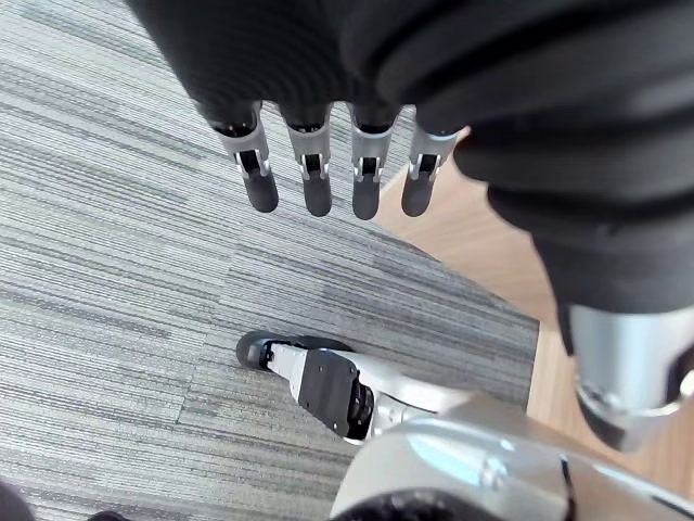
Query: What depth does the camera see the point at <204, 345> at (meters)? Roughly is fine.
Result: 0.50 m
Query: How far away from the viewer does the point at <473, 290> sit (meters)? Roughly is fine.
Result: 0.64 m
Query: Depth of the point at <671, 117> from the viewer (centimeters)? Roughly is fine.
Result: 3 cm
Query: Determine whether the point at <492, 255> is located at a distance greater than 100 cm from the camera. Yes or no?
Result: No
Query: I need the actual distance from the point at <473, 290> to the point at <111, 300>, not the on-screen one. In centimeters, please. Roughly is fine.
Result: 60 cm
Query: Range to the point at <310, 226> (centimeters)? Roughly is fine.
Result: 57 cm
